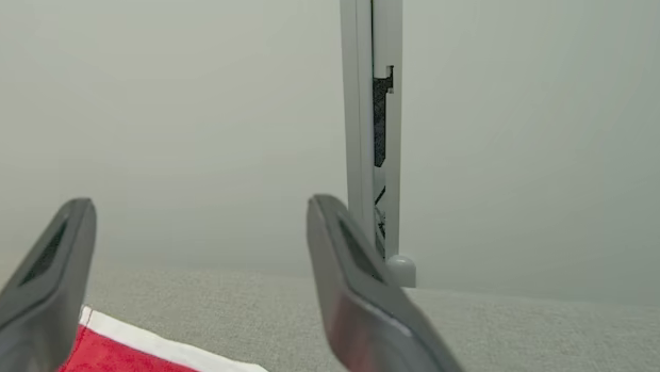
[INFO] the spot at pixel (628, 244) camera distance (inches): 28
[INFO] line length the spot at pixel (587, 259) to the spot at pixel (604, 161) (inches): 5
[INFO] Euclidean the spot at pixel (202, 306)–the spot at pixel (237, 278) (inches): 2
